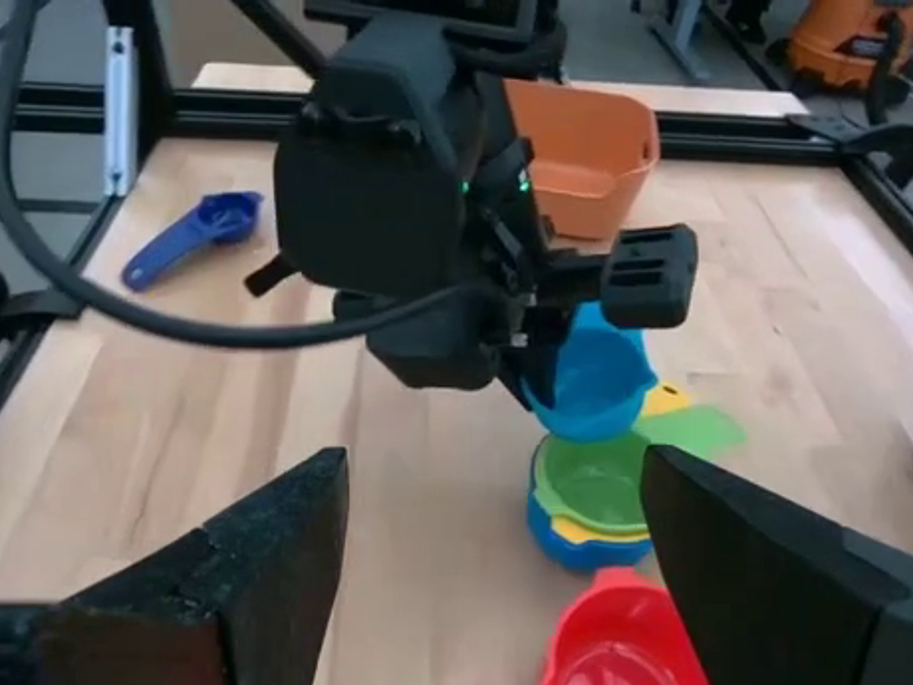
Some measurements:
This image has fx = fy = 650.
- For the fingers to point straight at the red bowl at [624, 668], how much horizontal and vertical travel is needed? Round it.
- right by 8 centimeters; down by 20 centimeters
- distance left right from fingers to the blue cup at [608, 378]? Round it.
- right by 7 centimeters
- Distance from the jaw tips to the red bowl at [624, 668] along the approach axis? Round it.
- approx. 14 centimeters
- Depth reading at the blue cup at [608, 378]? Round it.
- approx. 32 centimeters
